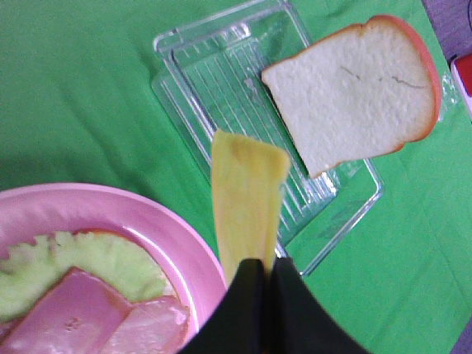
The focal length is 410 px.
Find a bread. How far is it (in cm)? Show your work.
Location: (358, 95)
Edge pixels: (288, 130), (432, 59)
Span in the image = √((432 − 288)² + (130 − 59)²) = 161 px
Physical span ≈ 13.2 cm
Depth = focal length × physical span / span in the image = 410 × 13.2 / 161 = 33.6 cm
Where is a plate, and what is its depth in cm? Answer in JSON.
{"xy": [39, 210], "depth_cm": 22.8}
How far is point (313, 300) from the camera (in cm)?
9.2
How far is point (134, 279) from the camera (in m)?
0.24
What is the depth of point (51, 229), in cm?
23.3
